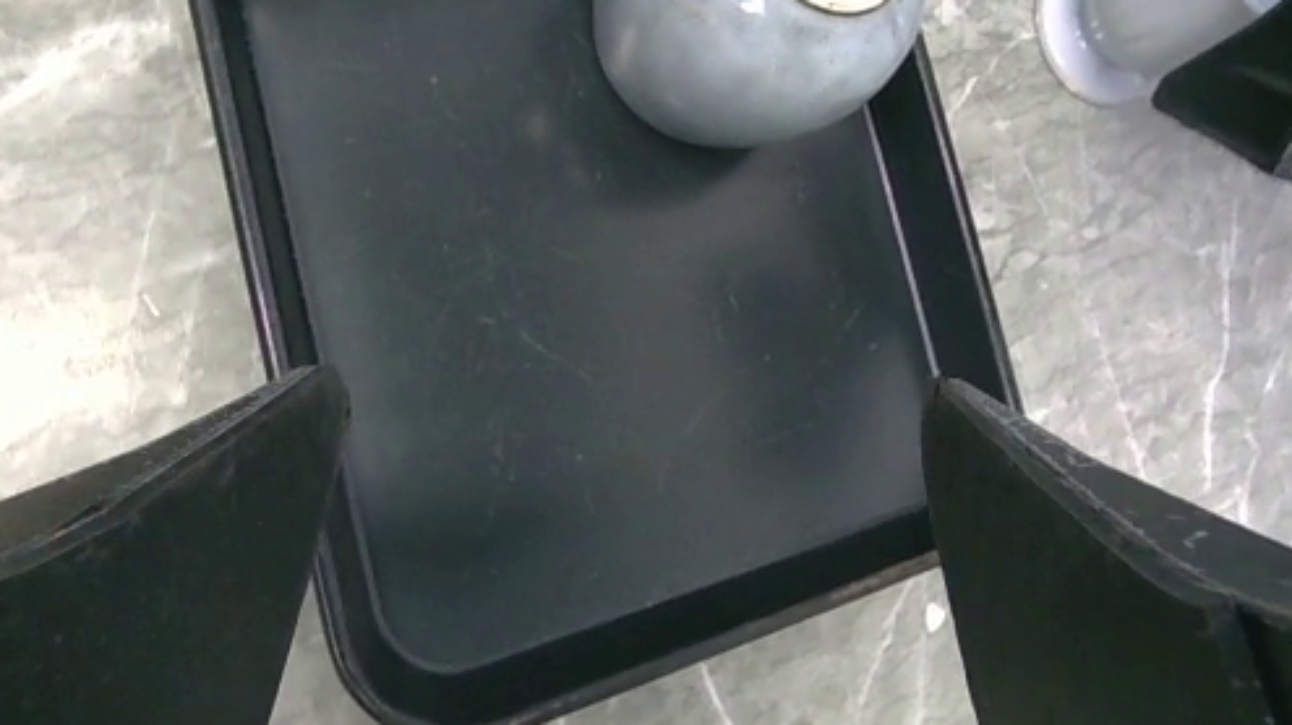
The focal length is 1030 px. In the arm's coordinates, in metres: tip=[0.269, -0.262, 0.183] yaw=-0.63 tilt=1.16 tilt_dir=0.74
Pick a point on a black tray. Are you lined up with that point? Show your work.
Black tray: pixel (635, 358)
Where the gripper would land, going straight down: (402, 453)
Error right in the image ~ 0.071 m
Error up in the image ~ 0.033 m
Image right, in the arm's axes = (cos(yaw), sin(yaw)) = (cos(-0.63), sin(-0.63)) = (0.808, -0.589)
Image up, in the arm's axes = (-sin(yaw), cos(yaw)) = (0.589, 0.808)
Move = error right * image right + error up * image up = 0.071 * (0.808, -0.589) + 0.033 * (0.589, 0.808) = (0.077, -0.015) m
Target = tip + move = (0.269, -0.262) + (0.077, -0.015) = (0.346, -0.277) m
Length of the move = sqrt(0.077**2 + (-0.015)**2) = 0.078 m
Lined up (within 0.02 m)? 0.078 >= 0.02, so no
